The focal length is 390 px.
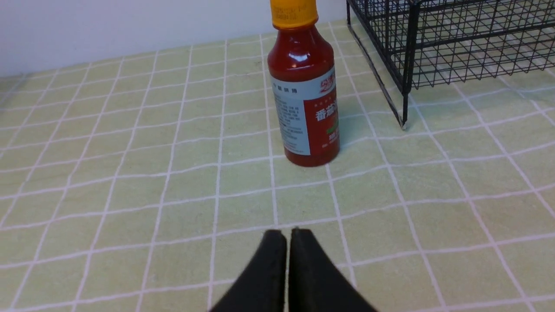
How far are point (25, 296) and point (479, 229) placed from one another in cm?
32.4

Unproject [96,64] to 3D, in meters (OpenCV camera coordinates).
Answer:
(-0.255, -0.135, 0.548)

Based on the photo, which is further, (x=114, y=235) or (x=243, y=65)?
(x=243, y=65)

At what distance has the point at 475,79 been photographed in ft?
1.321

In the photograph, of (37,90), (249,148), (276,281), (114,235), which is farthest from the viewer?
(37,90)

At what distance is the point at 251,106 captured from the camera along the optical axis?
0.423 metres

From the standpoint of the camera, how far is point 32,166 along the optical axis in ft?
1.292

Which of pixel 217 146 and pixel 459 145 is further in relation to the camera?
pixel 217 146

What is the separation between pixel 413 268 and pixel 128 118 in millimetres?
335

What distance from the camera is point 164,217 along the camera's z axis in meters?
0.319

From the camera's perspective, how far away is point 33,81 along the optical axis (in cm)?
53.4

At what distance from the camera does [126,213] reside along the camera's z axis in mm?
328

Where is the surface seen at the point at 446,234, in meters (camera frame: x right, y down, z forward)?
(0.116, 0.051, 0.273)

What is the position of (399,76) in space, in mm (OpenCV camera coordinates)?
(106, -75, 348)

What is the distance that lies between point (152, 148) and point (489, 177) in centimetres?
30.2

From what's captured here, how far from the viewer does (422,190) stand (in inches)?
11.96

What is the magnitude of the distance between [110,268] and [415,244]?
0.721 feet

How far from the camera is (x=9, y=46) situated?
53.5 centimetres

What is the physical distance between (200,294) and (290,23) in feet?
0.634

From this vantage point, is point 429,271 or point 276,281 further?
point 429,271

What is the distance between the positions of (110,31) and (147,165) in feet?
0.865

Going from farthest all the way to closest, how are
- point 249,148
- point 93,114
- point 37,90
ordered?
point 37,90
point 93,114
point 249,148

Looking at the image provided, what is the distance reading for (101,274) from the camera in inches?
11.27
